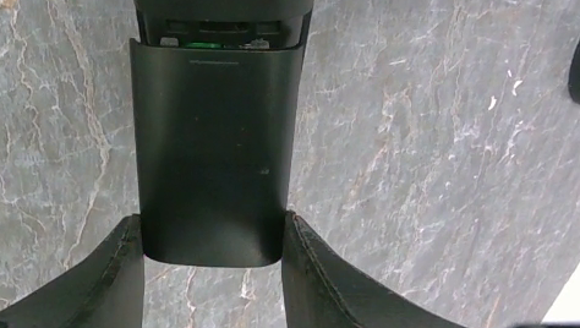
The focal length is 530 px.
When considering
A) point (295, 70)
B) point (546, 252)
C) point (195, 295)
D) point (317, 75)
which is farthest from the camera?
point (546, 252)

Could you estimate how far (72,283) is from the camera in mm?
91

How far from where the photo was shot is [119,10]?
0.20 m

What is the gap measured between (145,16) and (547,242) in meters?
0.58

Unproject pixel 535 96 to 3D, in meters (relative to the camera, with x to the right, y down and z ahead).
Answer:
(0.181, -0.051, 0.422)

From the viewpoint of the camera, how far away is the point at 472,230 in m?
0.47

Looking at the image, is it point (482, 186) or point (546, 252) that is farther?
point (546, 252)

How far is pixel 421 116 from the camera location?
34.9 cm

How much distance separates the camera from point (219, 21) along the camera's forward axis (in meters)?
0.11

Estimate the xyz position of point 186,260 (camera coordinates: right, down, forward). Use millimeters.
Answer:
(-28, 26, 139)

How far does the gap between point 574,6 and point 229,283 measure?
0.994ft

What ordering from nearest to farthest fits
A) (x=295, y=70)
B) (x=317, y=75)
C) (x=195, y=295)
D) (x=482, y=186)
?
(x=295, y=70) < (x=317, y=75) < (x=195, y=295) < (x=482, y=186)

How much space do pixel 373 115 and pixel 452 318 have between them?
30.9cm

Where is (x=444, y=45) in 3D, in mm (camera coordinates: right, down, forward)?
(90, -70, 327)

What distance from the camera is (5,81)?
183 millimetres

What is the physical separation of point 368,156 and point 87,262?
0.823 feet

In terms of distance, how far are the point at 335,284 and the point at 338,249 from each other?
0.902 feet

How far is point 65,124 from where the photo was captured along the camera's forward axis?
0.672 feet

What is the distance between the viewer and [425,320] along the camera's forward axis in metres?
0.08

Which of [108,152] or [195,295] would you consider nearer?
[108,152]

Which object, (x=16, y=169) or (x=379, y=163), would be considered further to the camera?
(x=379, y=163)

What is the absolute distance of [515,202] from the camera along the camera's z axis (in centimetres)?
49.5

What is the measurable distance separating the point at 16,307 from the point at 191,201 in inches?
2.28
